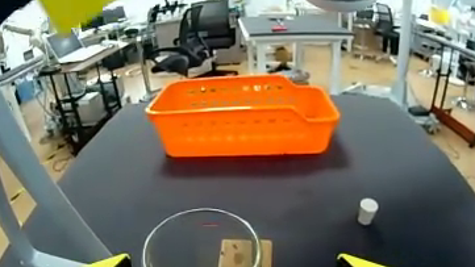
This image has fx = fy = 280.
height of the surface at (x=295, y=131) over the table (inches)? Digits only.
2

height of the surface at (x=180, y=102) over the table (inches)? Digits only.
2

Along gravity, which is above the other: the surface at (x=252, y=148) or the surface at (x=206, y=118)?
surface at (x=206, y=118)

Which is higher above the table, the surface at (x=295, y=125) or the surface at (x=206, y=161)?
surface at (x=295, y=125)

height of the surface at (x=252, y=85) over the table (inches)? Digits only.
3

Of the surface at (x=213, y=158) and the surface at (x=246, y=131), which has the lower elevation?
surface at (x=213, y=158)

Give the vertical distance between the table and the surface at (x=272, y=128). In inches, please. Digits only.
2

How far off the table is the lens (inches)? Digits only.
10

